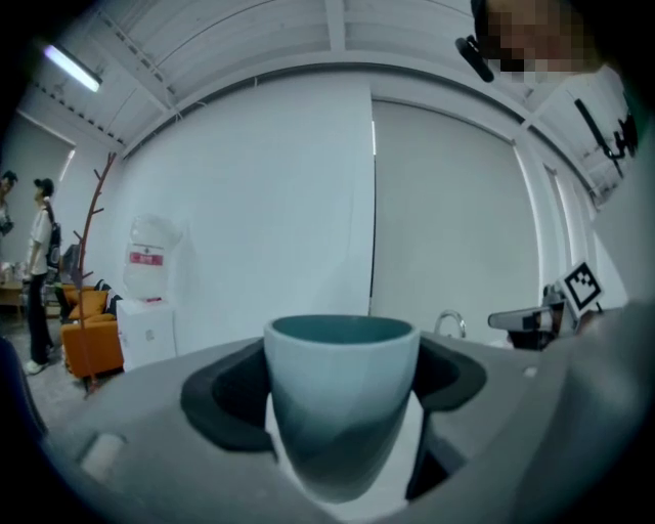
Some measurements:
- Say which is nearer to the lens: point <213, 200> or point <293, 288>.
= point <293, 288>
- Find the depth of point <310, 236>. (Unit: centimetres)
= 66.8
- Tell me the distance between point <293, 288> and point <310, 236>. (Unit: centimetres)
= 23.5
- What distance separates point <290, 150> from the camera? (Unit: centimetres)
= 74.0
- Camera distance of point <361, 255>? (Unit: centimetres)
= 64.4
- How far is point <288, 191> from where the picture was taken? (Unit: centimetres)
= 70.7
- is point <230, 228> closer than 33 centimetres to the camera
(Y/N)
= N
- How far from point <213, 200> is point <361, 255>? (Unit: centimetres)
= 89.6
